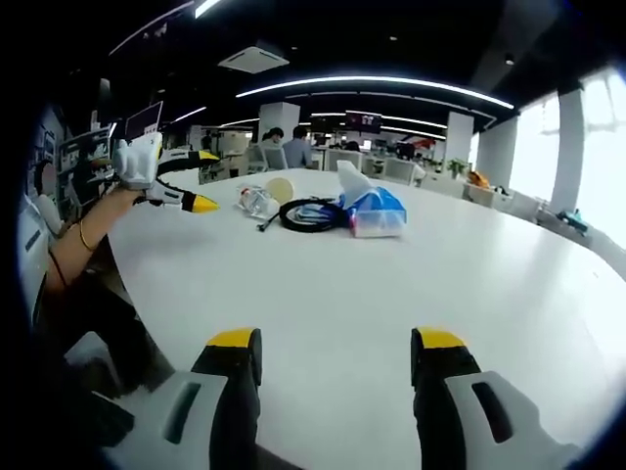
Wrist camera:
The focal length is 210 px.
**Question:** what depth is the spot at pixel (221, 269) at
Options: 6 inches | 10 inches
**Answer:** 10 inches

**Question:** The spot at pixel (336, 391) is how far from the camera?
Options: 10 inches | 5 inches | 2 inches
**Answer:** 5 inches

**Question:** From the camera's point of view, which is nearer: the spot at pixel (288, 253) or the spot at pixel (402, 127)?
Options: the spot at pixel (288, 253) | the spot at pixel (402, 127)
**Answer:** the spot at pixel (288, 253)

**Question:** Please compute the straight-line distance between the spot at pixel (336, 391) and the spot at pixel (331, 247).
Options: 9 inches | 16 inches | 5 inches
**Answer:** 9 inches

